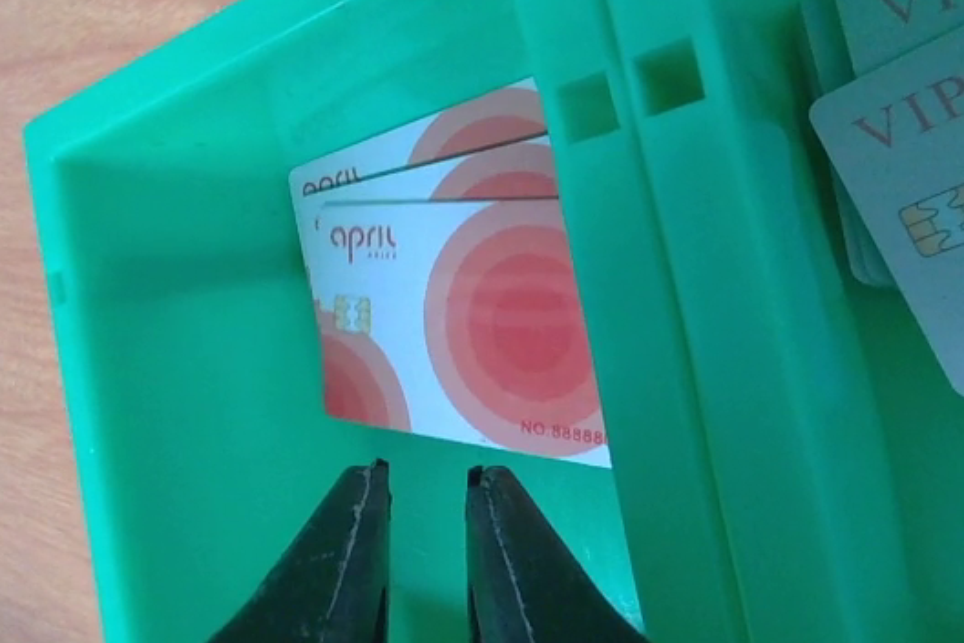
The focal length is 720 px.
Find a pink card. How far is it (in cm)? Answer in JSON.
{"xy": [450, 307], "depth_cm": 16.3}
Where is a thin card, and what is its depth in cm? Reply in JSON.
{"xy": [915, 134], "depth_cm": 11.3}
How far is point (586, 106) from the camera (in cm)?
8.0
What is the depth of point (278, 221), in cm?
18.6
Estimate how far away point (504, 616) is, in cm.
6.2
